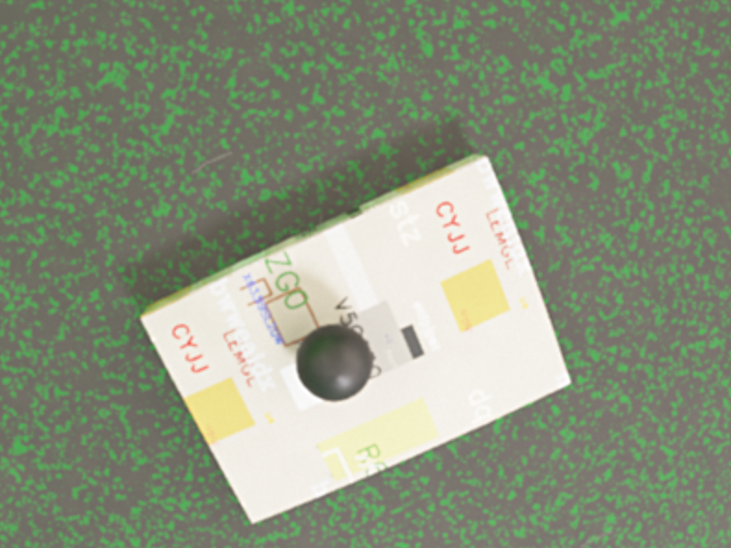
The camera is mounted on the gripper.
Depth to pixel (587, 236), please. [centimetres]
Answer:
roughly 41.9 cm
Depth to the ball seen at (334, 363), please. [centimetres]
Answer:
roughly 35.1 cm
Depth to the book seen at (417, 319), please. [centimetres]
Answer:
roughly 39.2 cm
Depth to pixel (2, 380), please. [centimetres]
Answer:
roughly 39.5 cm
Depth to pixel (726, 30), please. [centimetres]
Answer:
roughly 40.5 cm
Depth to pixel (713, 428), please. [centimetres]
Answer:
roughly 45.7 cm
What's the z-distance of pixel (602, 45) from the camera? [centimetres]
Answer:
roughly 39.9 cm
